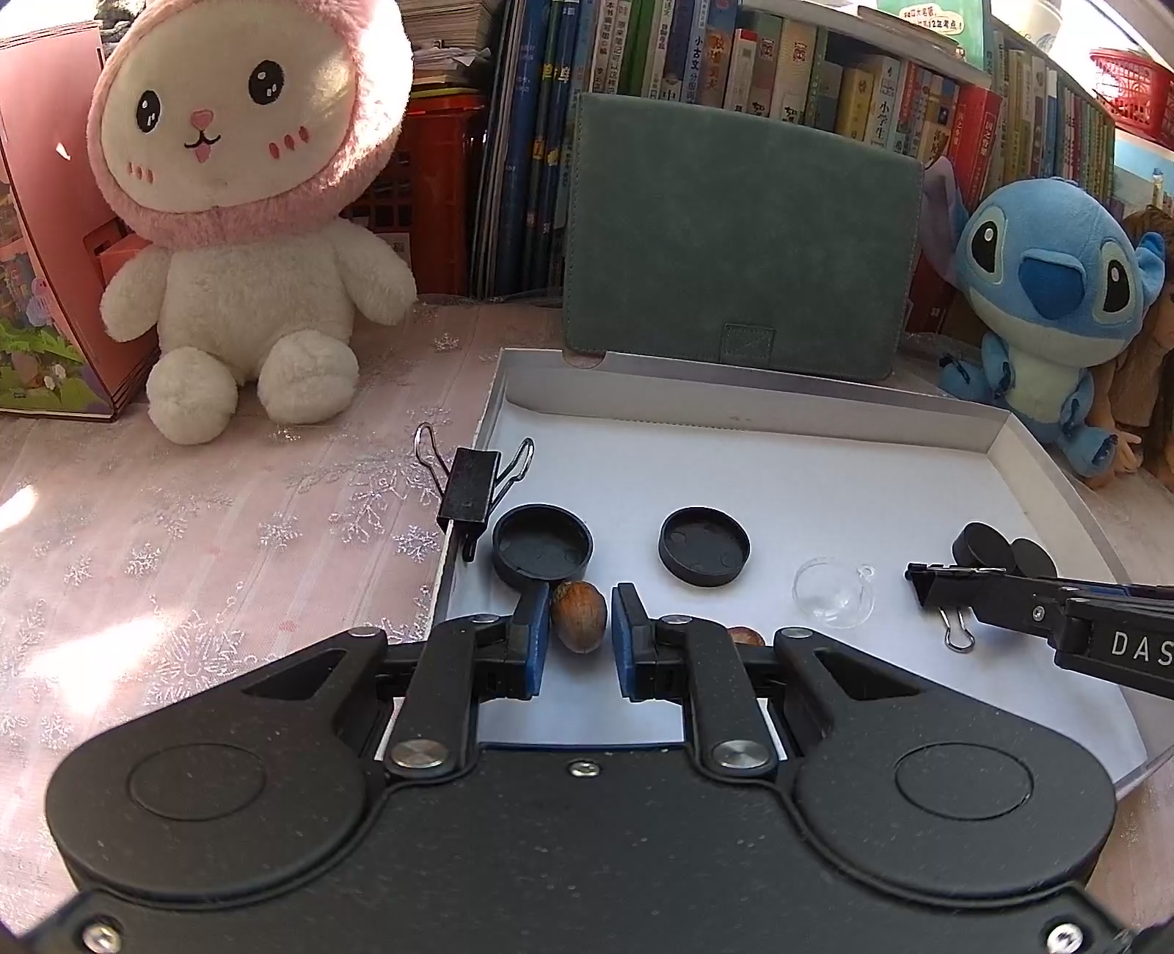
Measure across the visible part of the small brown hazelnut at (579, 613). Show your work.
Actual size ≈ 2.2 cm
Edges: (579, 580), (579, 654)
Size in the image = 654 − 580 = 74 px
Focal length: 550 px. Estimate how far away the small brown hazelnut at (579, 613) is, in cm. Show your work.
Distance = focal length × actual size / size in the image = 550 × 2.2 / 74 = 16.4 cm
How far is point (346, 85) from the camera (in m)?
0.167
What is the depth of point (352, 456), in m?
0.220
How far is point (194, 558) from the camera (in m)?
0.168
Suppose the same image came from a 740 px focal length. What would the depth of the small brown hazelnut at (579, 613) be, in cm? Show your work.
Distance = focal length × actual size / size in the image = 740 × 2.2 / 74 = 22.0 cm
